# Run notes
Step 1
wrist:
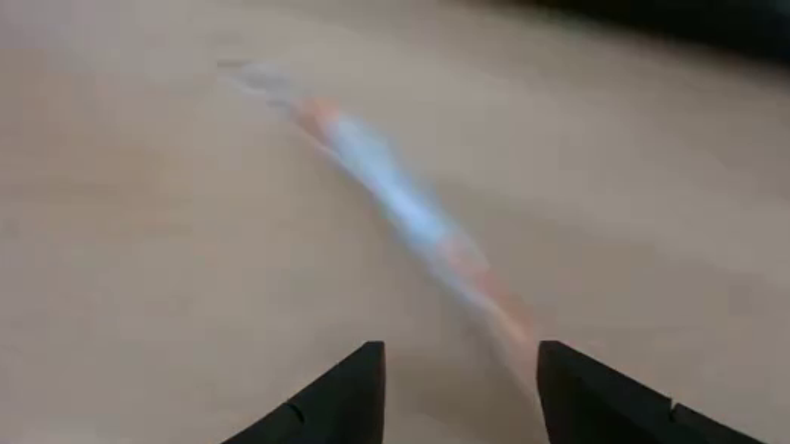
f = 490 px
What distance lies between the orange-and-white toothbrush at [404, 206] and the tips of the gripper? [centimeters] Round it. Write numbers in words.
Five centimetres
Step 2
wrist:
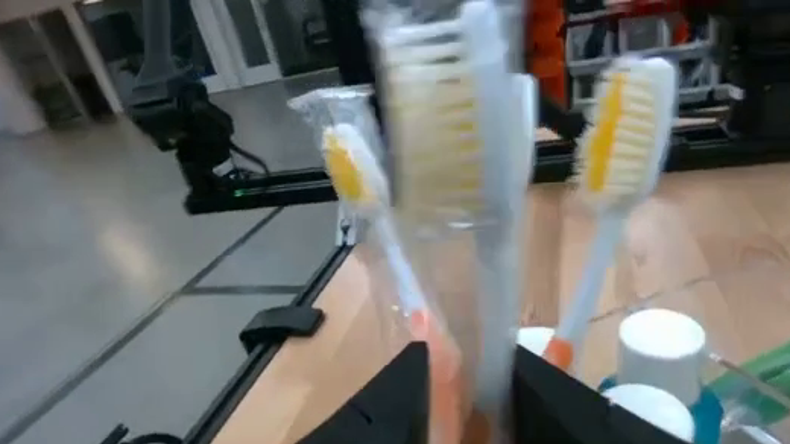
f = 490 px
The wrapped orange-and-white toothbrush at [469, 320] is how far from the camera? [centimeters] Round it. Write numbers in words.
Ten centimetres
